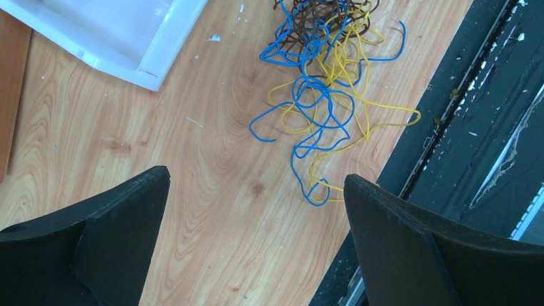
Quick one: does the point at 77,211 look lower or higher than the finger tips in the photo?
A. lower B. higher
A. lower
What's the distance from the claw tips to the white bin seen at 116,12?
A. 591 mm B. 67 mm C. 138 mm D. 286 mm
D. 286 mm
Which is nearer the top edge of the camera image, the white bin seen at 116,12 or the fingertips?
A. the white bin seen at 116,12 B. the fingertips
A. the white bin seen at 116,12
